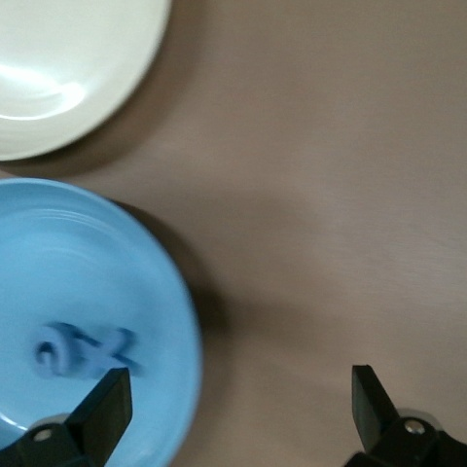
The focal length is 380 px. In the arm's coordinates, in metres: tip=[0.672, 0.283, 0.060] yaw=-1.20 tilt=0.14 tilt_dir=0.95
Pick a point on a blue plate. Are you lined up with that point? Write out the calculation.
Blue plate: at (47, 252)
Spot straight below the gripper: (255, 334)
Gap right in the picture ≈ -0.126 m
Gap up in the picture ≈ 0.050 m
Picture right, in the arm's axes = (cos(yaw), sin(yaw)) = (cos(-1.20), sin(-1.20)) = (0.362, -0.932)
Picture up, in the arm's axes = (-sin(yaw), cos(yaw)) = (0.932, 0.362)
Move = gap right × picture right + gap up × picture up = -0.126 × (0.362, -0.932) + 0.050 × (0.932, 0.362) = (0.001, 0.136) m
New position = tip + move = (0.672, 0.283) + (0.001, 0.136) = (0.673, 0.419) m
Distance to move = √(0.001² + 0.136²) = 0.136 m
Lined up (within 0.02 m)? 0.136 ≥ 0.02, so no
